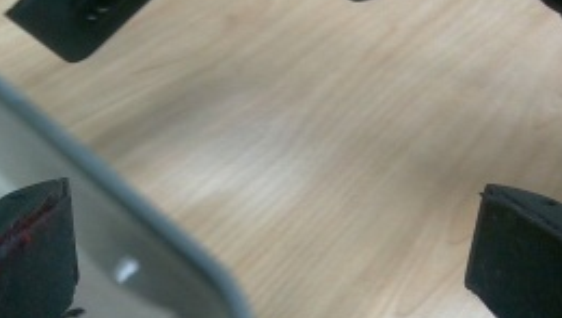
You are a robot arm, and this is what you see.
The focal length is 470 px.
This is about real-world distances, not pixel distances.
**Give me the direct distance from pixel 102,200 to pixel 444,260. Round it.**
8 in

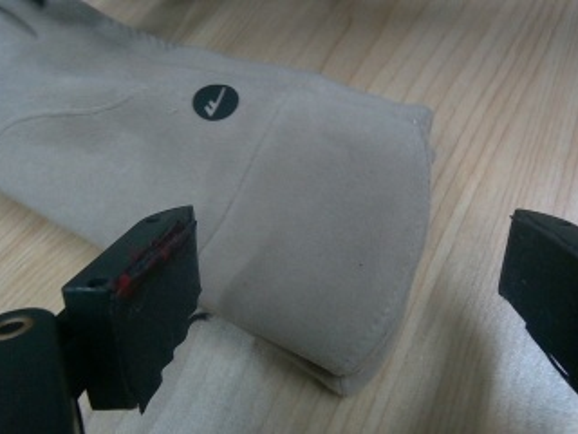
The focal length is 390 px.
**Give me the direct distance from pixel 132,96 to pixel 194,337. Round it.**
3 in

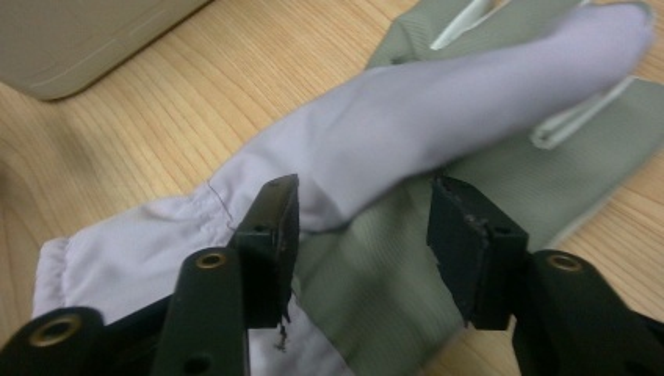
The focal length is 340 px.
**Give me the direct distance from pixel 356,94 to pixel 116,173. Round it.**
5 in

